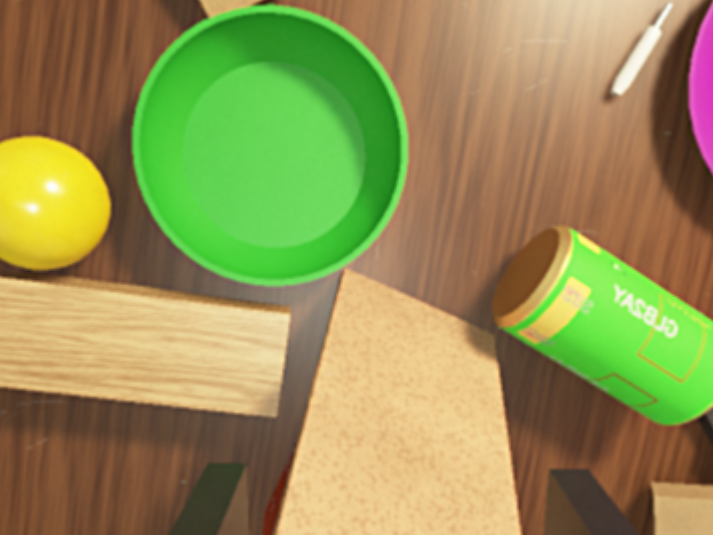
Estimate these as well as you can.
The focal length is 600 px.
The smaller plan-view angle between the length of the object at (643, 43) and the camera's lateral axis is 59 deg.
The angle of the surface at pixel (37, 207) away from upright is 70 deg.
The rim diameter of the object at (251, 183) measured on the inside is 13.6 cm.
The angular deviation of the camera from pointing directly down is 7 deg.
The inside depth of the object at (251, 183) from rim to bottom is 2.9 cm.
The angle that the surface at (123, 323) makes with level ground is 0 deg.
